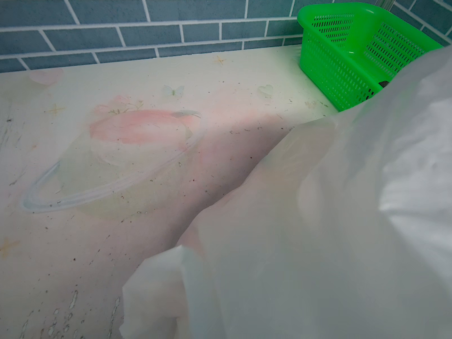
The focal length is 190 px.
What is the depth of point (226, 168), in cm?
31.2
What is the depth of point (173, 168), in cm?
30.1
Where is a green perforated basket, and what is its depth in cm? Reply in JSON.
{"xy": [359, 44], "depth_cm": 51.6}
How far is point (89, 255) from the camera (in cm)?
23.2
